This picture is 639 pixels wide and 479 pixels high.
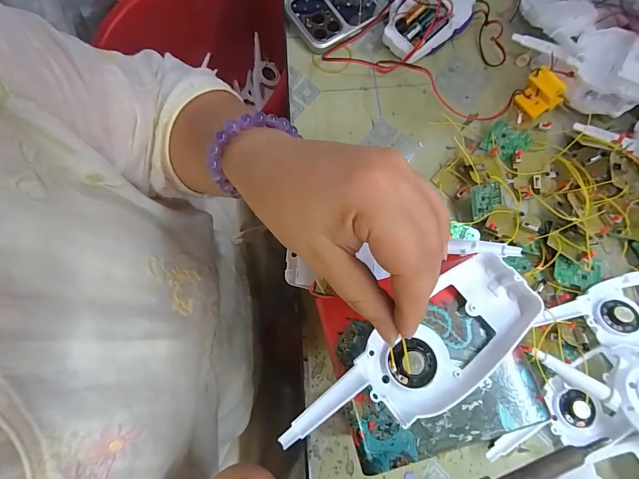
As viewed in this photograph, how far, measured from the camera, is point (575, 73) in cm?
33.9

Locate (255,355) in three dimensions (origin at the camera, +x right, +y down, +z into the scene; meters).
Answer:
(-0.073, 0.133, 0.377)

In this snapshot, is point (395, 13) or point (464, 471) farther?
point (395, 13)

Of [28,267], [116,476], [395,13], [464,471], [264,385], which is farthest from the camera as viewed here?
[264,385]

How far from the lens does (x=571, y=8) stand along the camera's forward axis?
349 millimetres

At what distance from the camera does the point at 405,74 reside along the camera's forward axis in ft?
1.262

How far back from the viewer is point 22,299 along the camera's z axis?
173mm

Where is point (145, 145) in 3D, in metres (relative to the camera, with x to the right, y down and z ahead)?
(-0.136, -0.073, 0.258)

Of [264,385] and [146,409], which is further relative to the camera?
[264,385]

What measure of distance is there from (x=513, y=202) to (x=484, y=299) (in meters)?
0.168

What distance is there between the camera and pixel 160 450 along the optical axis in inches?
8.93

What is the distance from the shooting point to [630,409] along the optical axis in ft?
0.816

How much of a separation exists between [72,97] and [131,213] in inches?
3.49

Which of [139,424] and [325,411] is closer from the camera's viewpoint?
[325,411]

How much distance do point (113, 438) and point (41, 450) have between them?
0.124 feet

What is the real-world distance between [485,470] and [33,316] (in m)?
0.330

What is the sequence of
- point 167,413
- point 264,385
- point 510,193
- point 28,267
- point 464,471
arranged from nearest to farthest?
1. point 28,267
2. point 167,413
3. point 464,471
4. point 510,193
5. point 264,385

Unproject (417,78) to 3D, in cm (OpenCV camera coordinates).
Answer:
(11.3, -18.5, 38.0)

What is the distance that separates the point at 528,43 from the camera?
0.347m

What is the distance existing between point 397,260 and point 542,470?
11.3cm

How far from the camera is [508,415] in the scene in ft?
0.644

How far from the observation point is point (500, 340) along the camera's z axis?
0.202m

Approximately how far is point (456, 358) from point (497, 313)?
3.8 cm
